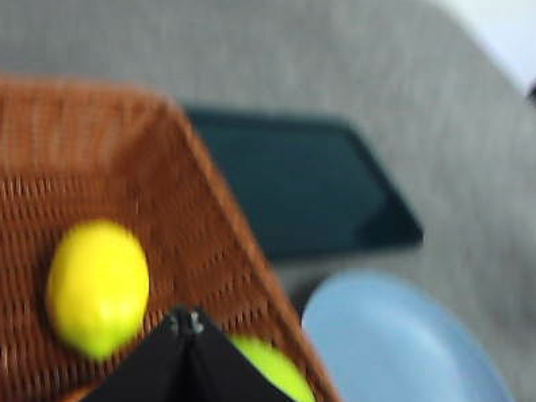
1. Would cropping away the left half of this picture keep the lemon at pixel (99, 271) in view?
no
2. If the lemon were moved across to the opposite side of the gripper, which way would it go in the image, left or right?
right
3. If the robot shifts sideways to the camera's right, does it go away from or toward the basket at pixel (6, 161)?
away from
